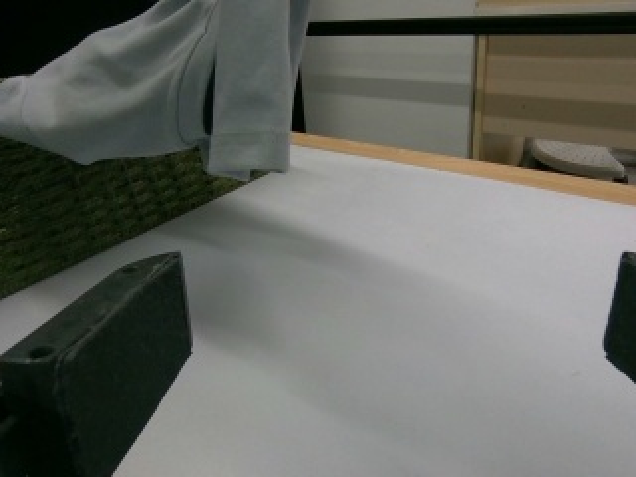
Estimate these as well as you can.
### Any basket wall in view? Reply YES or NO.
YES.

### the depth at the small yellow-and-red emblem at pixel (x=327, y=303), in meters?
I don't see any small yellow-and-red emblem in this image.

